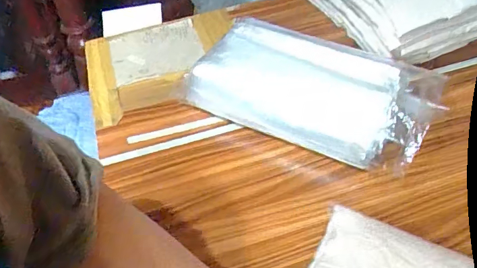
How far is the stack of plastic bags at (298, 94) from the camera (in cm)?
60.1
